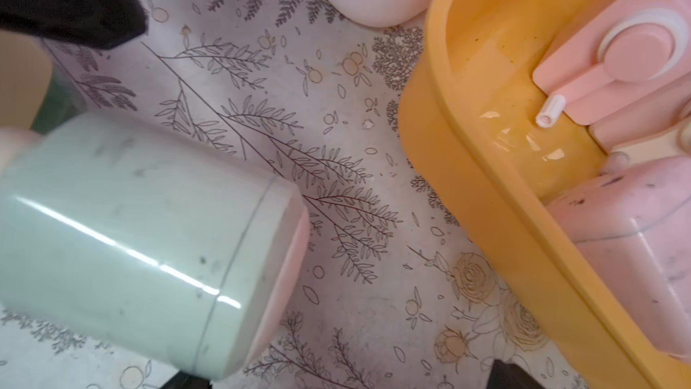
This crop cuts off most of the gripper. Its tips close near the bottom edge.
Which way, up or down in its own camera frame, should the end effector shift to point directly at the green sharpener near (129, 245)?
up
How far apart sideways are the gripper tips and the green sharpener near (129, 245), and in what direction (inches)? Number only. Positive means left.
2.0
